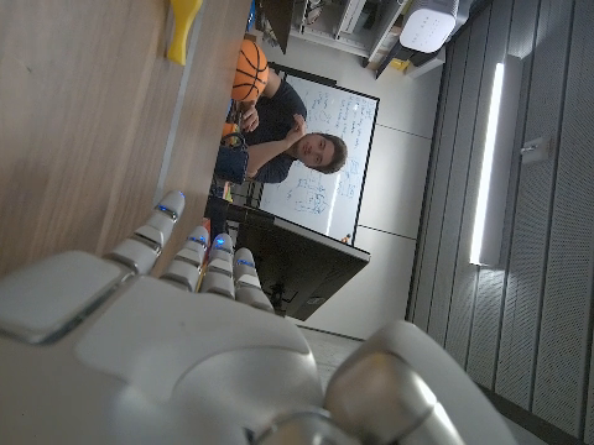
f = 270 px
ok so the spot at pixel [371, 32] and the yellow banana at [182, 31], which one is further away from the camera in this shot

the spot at pixel [371, 32]

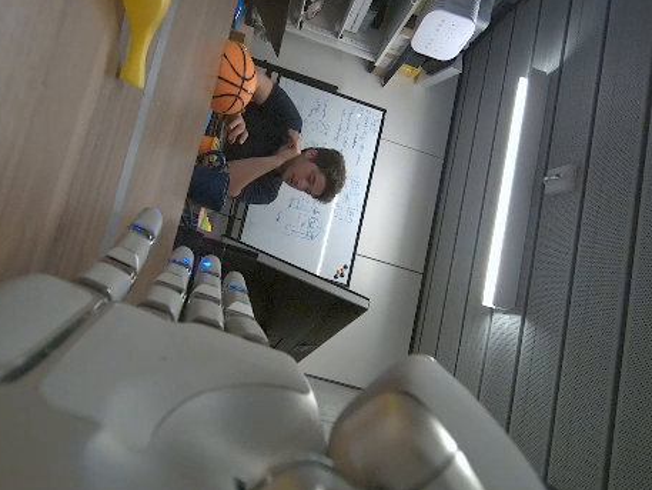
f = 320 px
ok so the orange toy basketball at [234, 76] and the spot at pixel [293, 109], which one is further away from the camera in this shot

the spot at pixel [293, 109]

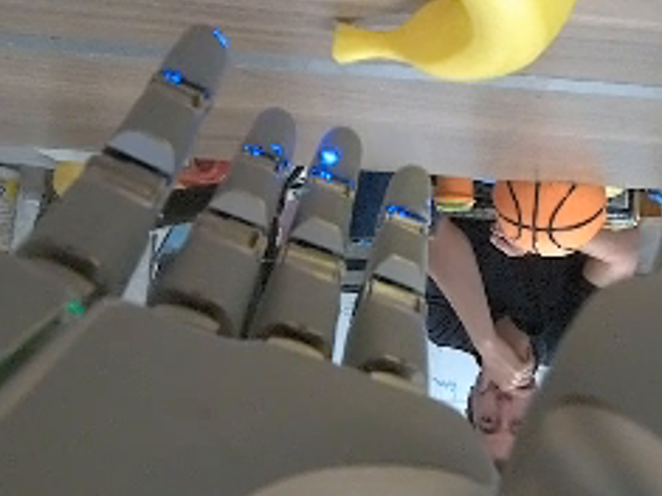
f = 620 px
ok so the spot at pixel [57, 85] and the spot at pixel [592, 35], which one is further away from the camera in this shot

the spot at pixel [57, 85]

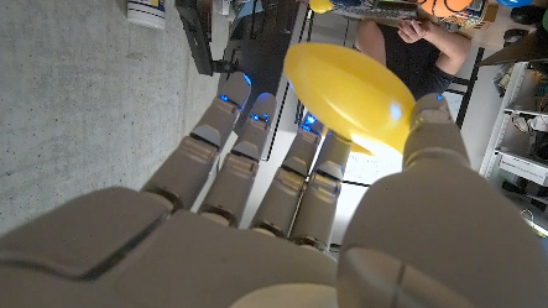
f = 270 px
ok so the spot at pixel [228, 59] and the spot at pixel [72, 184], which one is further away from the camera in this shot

the spot at pixel [228, 59]

